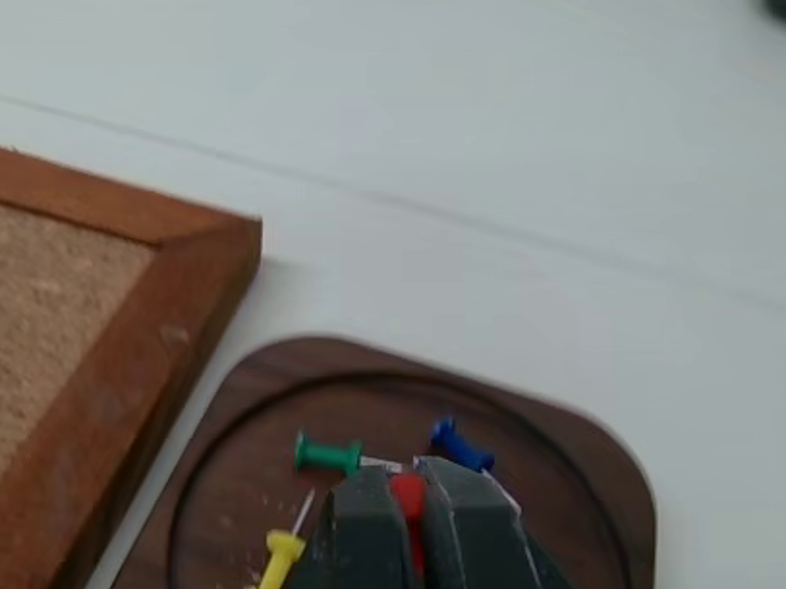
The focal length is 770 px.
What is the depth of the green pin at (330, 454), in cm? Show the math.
Real size ≈ 1.3 cm
Edge pixels: (293, 450), (360, 458)
Apparent size = √((360 - 293)² + (458 - 450)²) = 67 px
Depth = focal length · real size / apparent size = 770 · 1.3 / 67 = 14.9 cm
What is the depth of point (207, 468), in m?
0.14
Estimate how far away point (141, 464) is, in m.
0.14
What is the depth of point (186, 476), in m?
0.14
